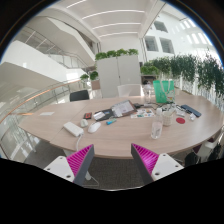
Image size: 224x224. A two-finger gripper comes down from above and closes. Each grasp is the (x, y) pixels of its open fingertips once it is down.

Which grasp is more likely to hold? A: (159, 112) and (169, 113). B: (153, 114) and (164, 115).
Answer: B

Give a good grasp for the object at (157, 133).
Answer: [[152, 115], [165, 113]]

